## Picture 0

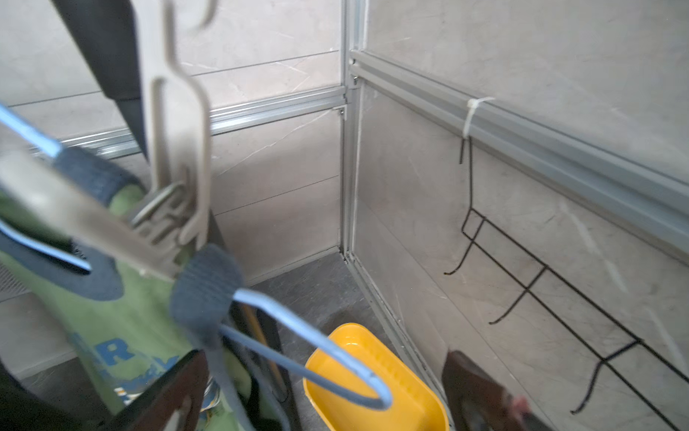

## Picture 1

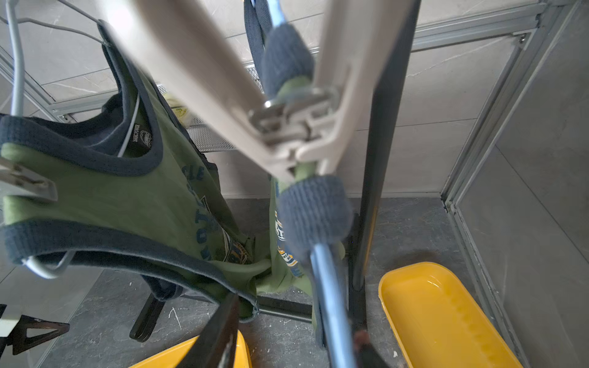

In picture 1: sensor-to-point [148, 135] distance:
26.7cm.
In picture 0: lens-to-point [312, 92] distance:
47.7cm.
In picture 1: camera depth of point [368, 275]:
53.2cm.
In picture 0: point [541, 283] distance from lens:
29.5cm.
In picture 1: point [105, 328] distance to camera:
59.2cm.
